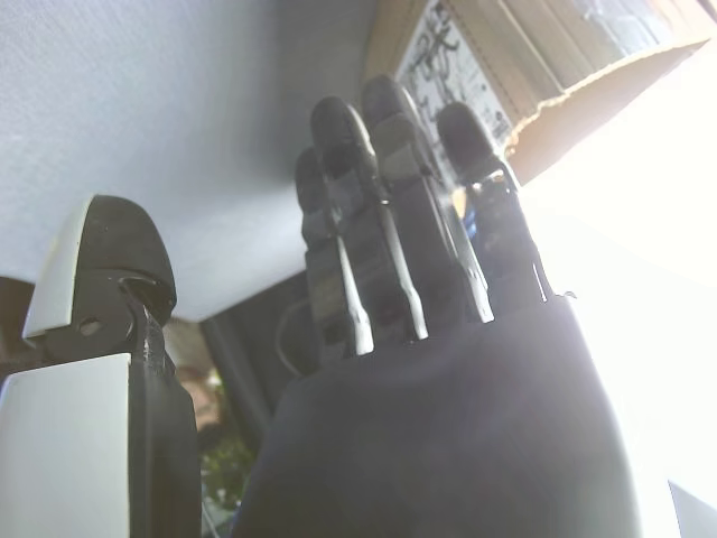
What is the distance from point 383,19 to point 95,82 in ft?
0.560

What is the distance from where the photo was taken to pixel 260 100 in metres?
0.265

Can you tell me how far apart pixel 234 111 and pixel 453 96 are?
156 mm

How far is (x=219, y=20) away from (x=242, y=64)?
0.035 metres

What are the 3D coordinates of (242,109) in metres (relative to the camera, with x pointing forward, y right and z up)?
(0.265, -0.101, 0.127)

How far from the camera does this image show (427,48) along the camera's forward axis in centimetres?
21.1

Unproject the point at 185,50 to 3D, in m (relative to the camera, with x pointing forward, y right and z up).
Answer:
(0.200, -0.108, 0.129)

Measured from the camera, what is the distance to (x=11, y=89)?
17.1cm

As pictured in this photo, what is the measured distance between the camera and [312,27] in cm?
22.7

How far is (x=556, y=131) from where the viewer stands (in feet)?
1.221

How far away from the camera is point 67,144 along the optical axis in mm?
217

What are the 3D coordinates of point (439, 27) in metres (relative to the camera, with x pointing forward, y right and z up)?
(0.197, 0.030, 0.139)

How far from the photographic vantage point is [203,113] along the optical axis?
0.250 meters

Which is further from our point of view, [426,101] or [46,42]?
[426,101]

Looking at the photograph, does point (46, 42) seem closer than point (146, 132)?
Yes

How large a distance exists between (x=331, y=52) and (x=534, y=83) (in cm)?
15.2

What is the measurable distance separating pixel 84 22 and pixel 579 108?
36.3cm

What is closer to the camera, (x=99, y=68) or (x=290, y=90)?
(x=99, y=68)

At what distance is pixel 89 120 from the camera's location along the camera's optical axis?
20.9 cm

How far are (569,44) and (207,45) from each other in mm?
189

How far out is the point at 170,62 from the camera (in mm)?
202
